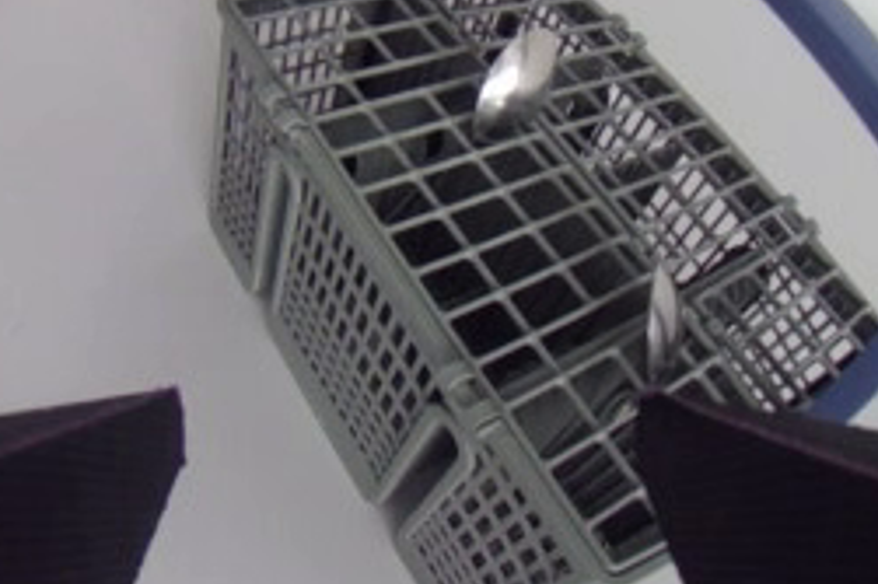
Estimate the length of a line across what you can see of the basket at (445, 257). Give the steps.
Real size ≈ 18.0 cm
Opposite edges: (304, 394), (676, 87)
Apparent size = √((676 - 304)² + (394 - 87)²) = 482 px
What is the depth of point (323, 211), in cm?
24.0
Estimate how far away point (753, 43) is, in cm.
57.3
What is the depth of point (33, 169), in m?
0.34
